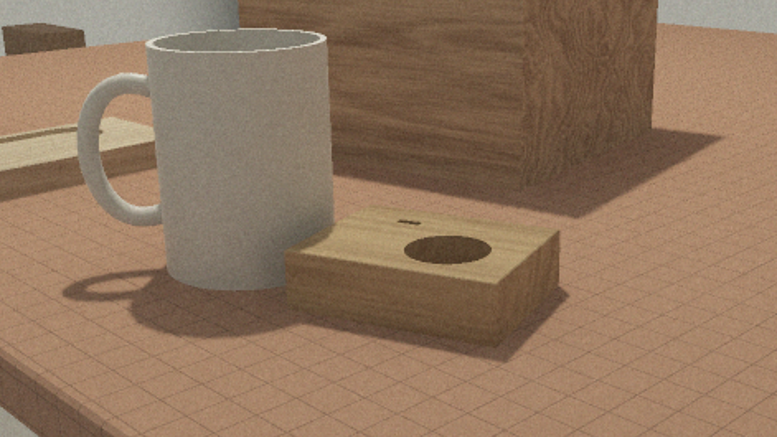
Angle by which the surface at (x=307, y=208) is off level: 90°
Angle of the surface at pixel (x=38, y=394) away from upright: 1°
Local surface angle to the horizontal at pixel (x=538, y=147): 90°
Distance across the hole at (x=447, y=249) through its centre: 3.9 cm
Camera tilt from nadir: 73°
